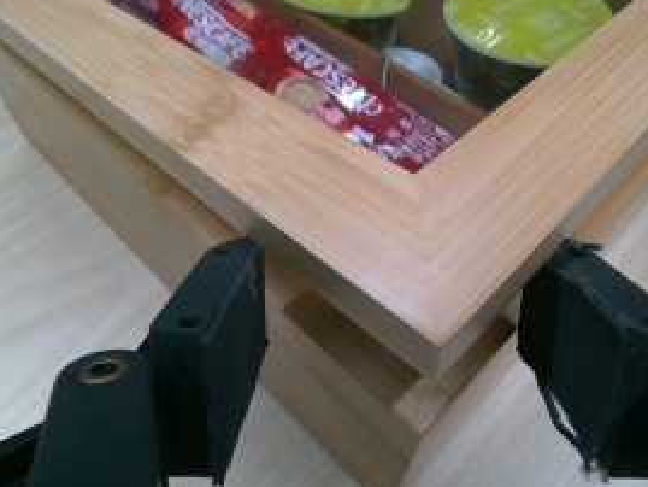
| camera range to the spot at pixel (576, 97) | 9.5 cm |
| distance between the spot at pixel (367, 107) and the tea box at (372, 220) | 8.1 cm |
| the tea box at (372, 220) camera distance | 8.2 cm |
